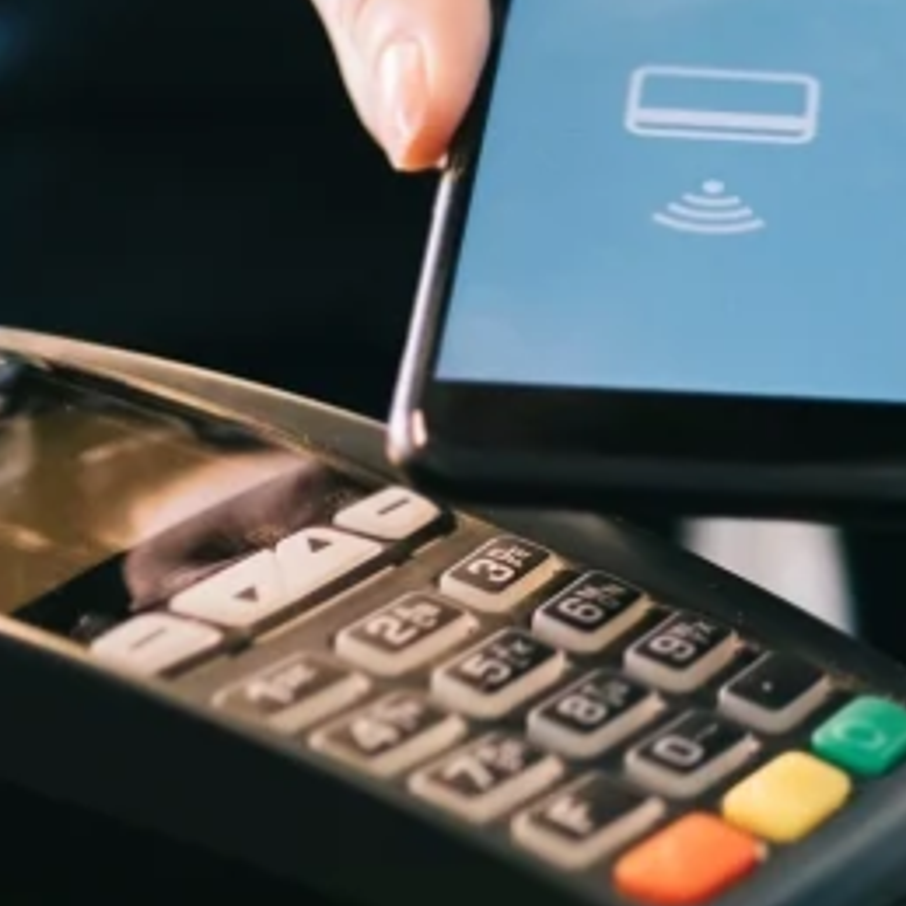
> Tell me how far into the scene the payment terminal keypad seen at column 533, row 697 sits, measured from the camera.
53.4 cm
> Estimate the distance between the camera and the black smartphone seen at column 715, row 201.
59.8 cm
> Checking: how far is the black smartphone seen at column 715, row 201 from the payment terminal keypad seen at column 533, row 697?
8.9 cm
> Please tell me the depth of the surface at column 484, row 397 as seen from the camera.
56.4 cm
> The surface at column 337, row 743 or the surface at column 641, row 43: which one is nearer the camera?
The surface at column 337, row 743
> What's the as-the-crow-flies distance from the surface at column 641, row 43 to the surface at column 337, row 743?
13.4 cm
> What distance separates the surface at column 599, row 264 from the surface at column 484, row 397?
3.3 cm
